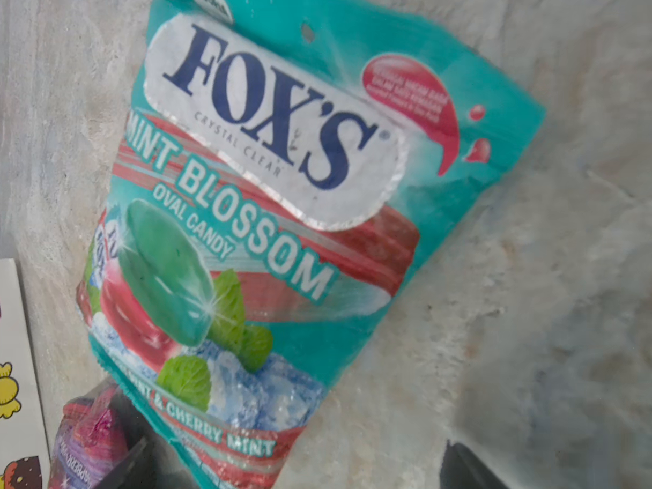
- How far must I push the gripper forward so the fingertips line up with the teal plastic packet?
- 3.5 cm
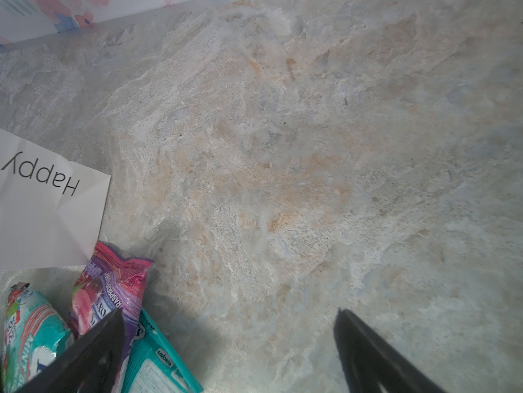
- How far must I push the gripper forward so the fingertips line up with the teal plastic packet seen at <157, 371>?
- 5.1 cm
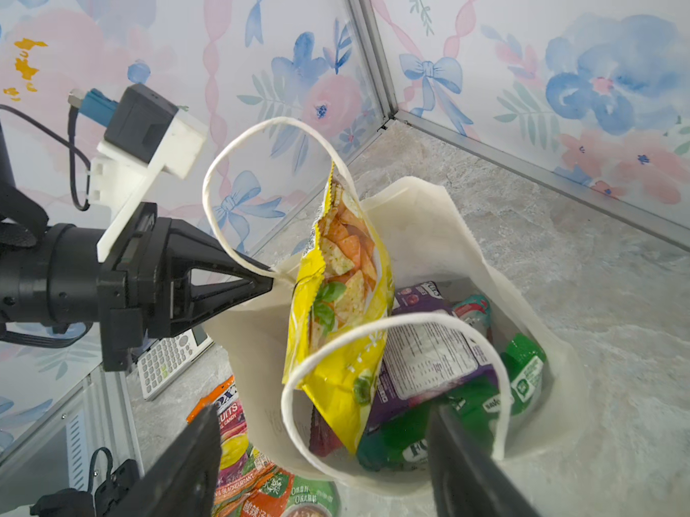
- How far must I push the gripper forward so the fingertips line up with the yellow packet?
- 10.6 cm
